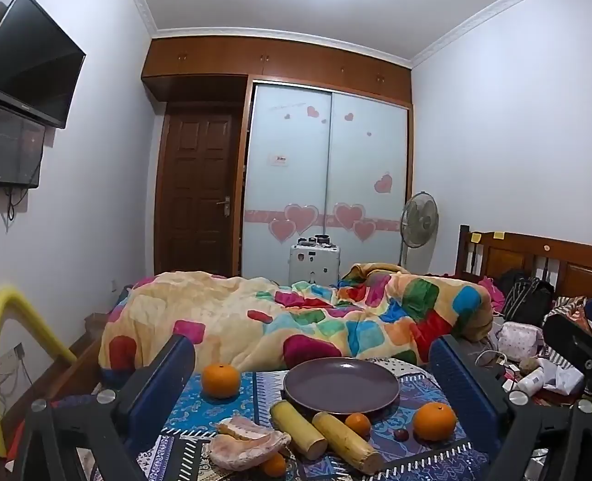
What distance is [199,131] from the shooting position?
2691 millimetres

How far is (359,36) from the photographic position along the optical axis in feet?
6.667

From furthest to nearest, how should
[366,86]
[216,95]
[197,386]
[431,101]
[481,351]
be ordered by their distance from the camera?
[216,95]
[366,86]
[431,101]
[481,351]
[197,386]

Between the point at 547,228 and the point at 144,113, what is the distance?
3244 mm

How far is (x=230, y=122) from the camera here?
272.8 centimetres

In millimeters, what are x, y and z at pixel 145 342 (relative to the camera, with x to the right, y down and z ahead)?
(-429, 279, 679)

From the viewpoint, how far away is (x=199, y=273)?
1191mm

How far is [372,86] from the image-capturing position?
7.524 ft

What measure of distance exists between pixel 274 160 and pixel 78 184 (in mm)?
1519

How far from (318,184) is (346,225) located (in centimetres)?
42.1

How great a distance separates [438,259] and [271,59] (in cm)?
220.7

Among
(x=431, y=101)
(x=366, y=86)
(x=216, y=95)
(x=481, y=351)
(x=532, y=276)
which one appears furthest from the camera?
(x=216, y=95)

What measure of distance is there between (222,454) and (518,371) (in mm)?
989

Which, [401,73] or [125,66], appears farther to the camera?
[401,73]

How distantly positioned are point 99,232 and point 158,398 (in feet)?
6.902

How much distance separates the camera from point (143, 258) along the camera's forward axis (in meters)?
2.639

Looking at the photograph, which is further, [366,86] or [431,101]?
[366,86]

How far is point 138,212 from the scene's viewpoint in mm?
2439

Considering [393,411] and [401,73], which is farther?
[401,73]

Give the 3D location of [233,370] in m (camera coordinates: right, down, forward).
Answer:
(-0.105, 0.212, 0.421)

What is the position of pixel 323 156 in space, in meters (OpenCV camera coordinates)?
(0.227, -0.715, 2.319)

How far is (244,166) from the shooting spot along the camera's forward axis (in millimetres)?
2196

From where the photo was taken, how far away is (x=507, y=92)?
1.217m
